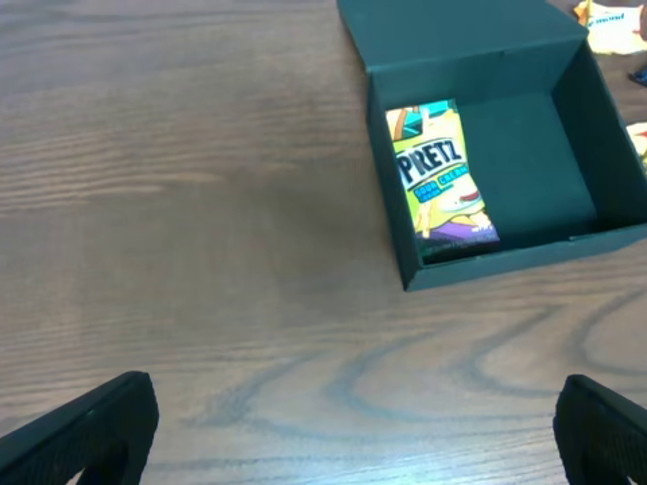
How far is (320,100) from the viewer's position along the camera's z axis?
0.459 meters

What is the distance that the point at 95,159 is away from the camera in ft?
1.496

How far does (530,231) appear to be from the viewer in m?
0.397

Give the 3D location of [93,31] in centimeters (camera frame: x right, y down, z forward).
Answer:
(-25.8, -23.8, 50.7)

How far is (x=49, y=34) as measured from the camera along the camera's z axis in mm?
511

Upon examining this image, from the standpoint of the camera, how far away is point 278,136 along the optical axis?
17.68 inches

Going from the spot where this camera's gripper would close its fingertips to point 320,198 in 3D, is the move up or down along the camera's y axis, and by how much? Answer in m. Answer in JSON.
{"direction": "up", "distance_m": 0.076}

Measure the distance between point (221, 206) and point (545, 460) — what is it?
0.360 m

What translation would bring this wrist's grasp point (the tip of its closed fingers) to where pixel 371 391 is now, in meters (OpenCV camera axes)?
(0.035, 0.092, 0.273)

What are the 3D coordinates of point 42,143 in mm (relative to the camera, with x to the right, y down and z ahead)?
(-288, -102, 466)

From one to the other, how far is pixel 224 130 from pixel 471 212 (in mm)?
259

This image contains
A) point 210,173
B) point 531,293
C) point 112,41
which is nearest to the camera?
point 531,293

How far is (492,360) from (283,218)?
0.228 metres

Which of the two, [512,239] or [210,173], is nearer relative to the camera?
[512,239]

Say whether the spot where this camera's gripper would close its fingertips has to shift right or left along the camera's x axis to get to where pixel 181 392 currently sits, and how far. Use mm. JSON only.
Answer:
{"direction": "left", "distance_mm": 126}

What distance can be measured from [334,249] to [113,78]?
0.309 meters

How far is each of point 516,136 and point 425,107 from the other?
0.101m

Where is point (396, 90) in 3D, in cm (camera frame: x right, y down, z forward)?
(6.8, -13.9, 39.7)

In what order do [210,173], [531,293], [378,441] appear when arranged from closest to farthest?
[378,441] < [531,293] < [210,173]

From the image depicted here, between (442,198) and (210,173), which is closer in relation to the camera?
(442,198)

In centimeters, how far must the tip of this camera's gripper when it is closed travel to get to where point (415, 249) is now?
23.5

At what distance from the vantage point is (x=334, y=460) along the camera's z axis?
1.163 feet

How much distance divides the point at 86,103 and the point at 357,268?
1.111 ft

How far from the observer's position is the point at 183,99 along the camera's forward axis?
1.544 feet

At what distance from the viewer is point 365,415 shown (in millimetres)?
363

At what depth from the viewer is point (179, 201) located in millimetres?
435

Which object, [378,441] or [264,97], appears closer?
[378,441]
